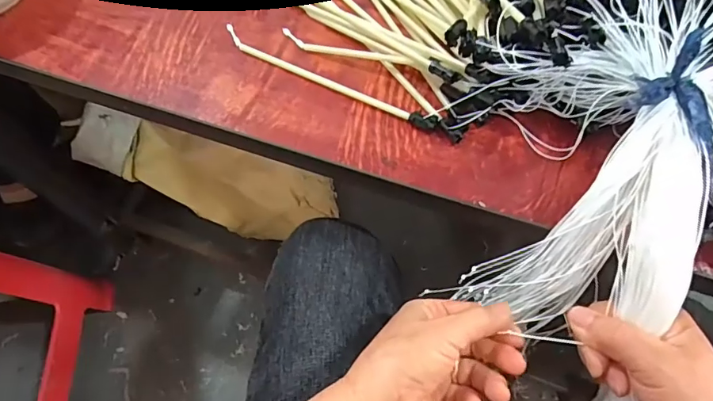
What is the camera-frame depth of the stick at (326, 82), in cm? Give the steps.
Opposite edges: (230, 34), (434, 128)
Real size across the line of sight ≈ 19.9 cm
Apparent size = √((434 - 230)² + (128 - 34)²) = 225 px
Focal length ≈ 470 px
Distance from the camera = focal length × real size / apparent size = 470 × 19.9 / 225 = 41.6 cm
